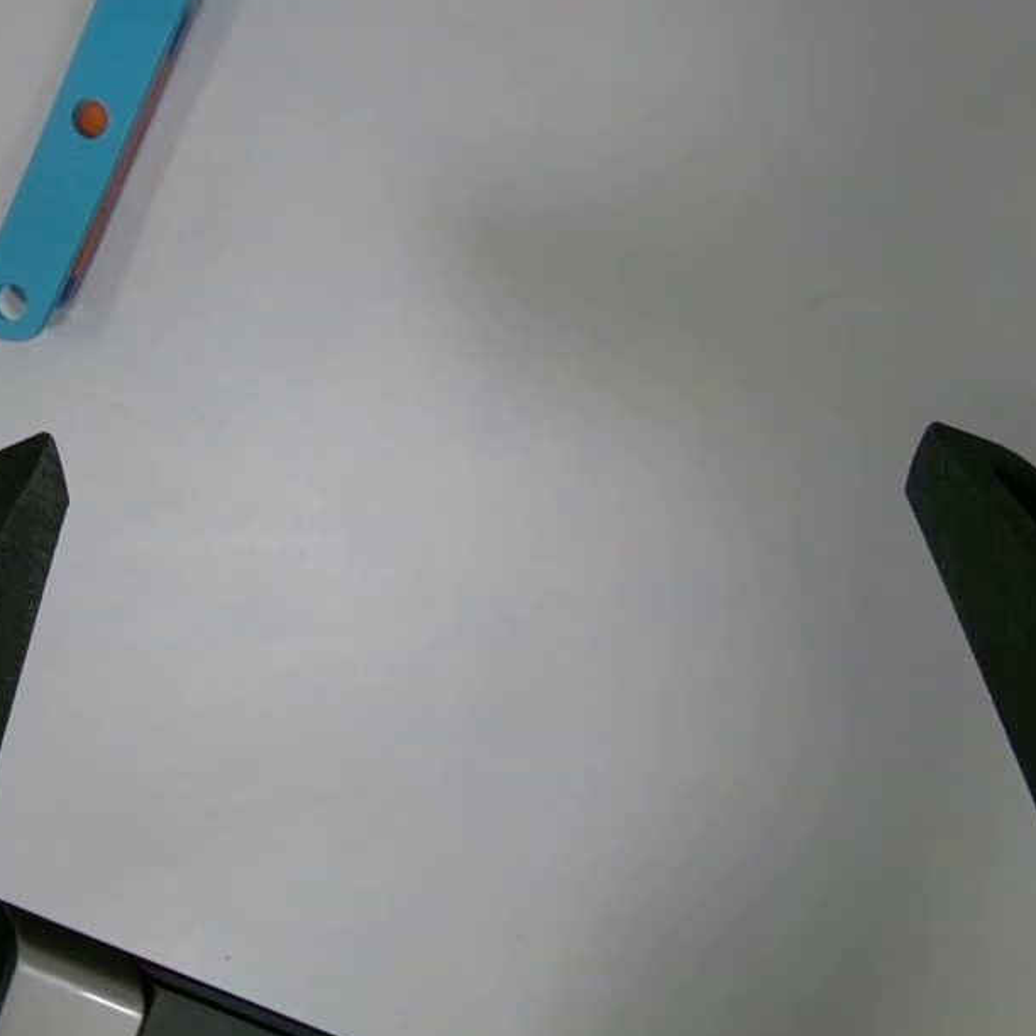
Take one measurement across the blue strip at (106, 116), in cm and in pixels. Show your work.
Real span ≈ 2.0 cm
Opposite edges: (58, 96), (135, 128)
Apparent span = √((135 - 58)² + (128 - 96)²) = 83 px
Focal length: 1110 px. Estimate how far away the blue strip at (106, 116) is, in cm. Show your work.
Depth = focal length × real span / apparent span = 1110 × 2.0 / 83 = 26.7 cm
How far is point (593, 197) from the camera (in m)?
0.27
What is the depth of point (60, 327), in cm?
29.4
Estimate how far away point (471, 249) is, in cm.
27.8
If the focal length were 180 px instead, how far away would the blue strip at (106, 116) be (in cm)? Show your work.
Depth = focal length × real span / apparent span = 180 × 2.0 / 83 = 4.3 cm
